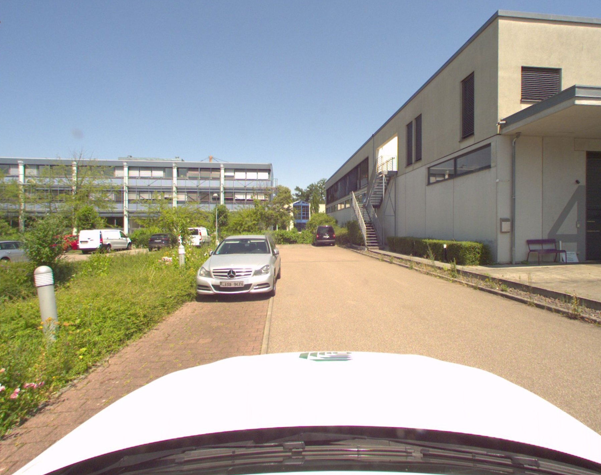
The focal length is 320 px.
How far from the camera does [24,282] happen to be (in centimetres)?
1378

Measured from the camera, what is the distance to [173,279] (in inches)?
308

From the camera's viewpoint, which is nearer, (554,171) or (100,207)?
(554,171)

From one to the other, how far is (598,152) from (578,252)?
3.87m

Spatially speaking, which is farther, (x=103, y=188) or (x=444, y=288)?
(x=103, y=188)

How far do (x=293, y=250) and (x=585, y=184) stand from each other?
1786cm

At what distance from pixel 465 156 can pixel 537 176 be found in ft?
10.8

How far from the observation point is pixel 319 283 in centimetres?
947

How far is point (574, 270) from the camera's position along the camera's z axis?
962cm

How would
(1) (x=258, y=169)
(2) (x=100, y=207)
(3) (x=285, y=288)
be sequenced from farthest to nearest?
(1) (x=258, y=169), (2) (x=100, y=207), (3) (x=285, y=288)

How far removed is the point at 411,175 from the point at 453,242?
800 centimetres

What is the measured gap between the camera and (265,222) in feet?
114

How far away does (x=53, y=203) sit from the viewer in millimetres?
35607

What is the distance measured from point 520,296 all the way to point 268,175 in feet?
128

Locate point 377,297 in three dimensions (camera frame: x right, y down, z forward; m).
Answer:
(1.81, 1.35, 7.33)

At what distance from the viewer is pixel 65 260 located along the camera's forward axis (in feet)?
44.1

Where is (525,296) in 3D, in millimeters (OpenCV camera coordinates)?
(4970, 1280, 6794)

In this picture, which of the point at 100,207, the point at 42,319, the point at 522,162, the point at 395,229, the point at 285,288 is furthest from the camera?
the point at 100,207

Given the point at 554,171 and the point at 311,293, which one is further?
the point at 554,171

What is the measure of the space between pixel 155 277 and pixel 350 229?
1990 cm

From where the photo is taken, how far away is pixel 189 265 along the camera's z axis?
29.1ft

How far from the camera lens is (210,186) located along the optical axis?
42255mm

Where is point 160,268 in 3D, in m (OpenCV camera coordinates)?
(-3.90, 0.85, 9.44)
